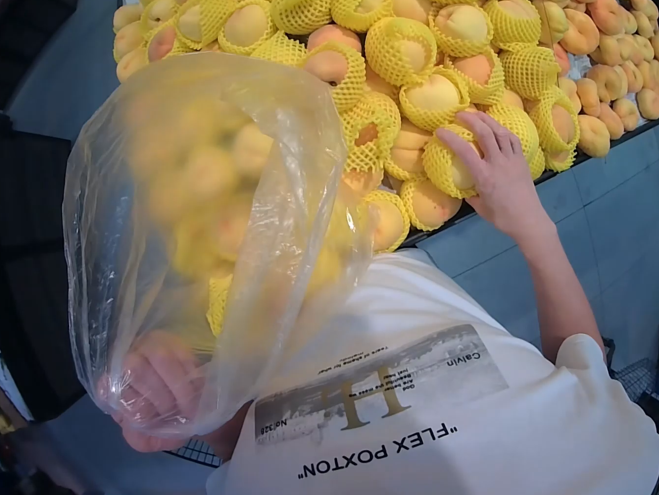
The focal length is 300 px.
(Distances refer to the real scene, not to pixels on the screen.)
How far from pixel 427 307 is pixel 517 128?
260mm

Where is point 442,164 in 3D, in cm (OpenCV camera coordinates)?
(13.3, -10.1, 33.3)

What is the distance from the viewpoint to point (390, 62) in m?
0.299

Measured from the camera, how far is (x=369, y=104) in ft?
1.071

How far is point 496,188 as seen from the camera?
0.979ft

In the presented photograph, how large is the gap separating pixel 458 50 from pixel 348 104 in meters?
0.169

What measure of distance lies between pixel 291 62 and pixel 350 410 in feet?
1.210

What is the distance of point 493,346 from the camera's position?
19.5 centimetres

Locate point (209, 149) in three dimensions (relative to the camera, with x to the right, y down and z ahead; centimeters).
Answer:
(-18.6, -14.8, 41.9)

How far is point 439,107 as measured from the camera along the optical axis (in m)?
0.315

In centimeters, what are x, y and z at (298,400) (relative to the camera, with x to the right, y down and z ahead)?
(-2.7, 12.0, 21.7)

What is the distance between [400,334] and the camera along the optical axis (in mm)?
244

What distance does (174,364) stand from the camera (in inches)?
6.36

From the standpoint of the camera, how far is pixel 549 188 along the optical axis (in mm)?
1253

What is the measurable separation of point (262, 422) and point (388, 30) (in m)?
0.415

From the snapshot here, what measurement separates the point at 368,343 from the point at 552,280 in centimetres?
23.1

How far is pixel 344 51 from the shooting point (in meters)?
0.280
